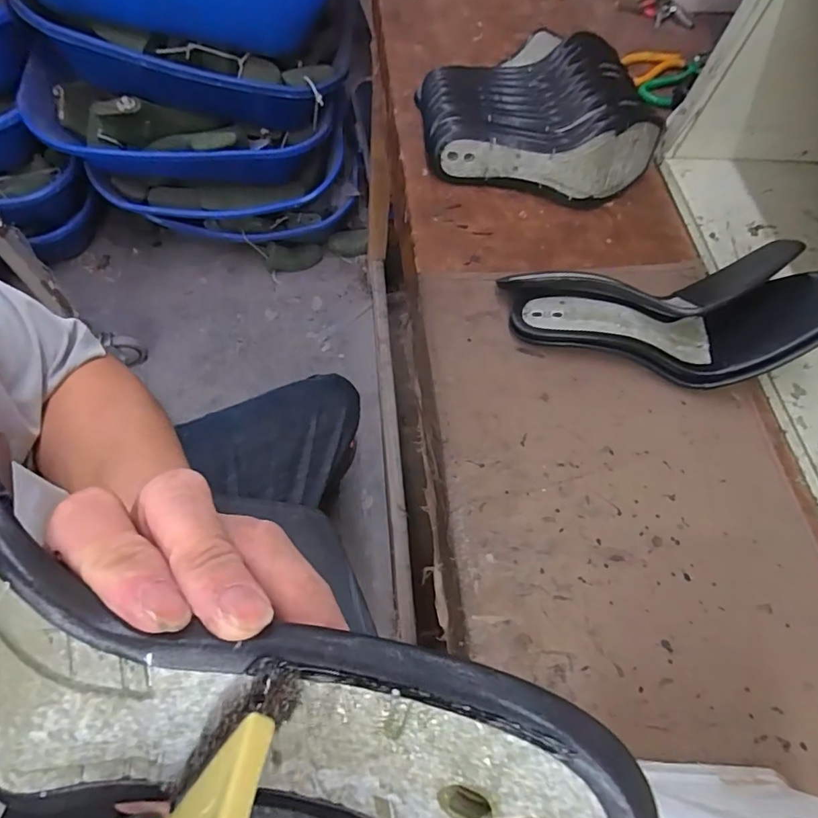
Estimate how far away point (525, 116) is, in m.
0.522
